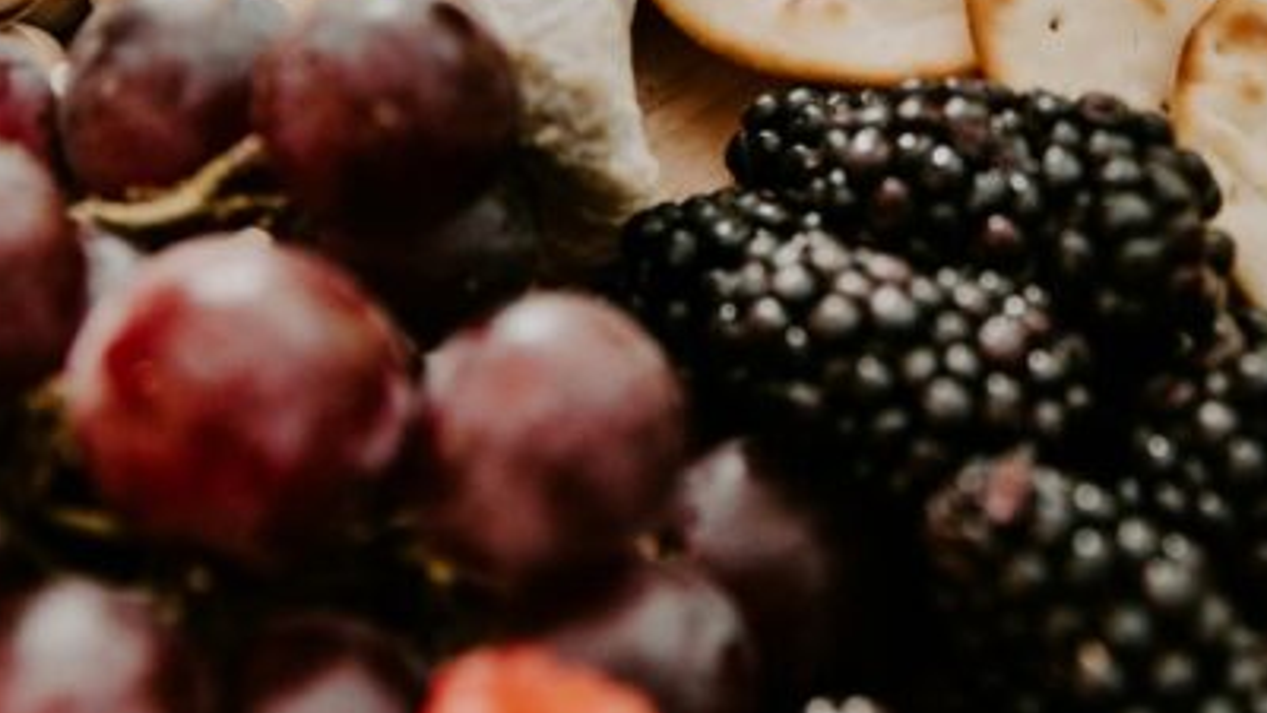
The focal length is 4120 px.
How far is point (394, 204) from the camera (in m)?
0.245
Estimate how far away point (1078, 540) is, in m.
0.235
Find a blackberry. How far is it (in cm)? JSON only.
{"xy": [1012, 198], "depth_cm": 25.4}
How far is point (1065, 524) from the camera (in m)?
0.235
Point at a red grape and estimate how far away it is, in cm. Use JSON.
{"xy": [239, 397], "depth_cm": 22.5}
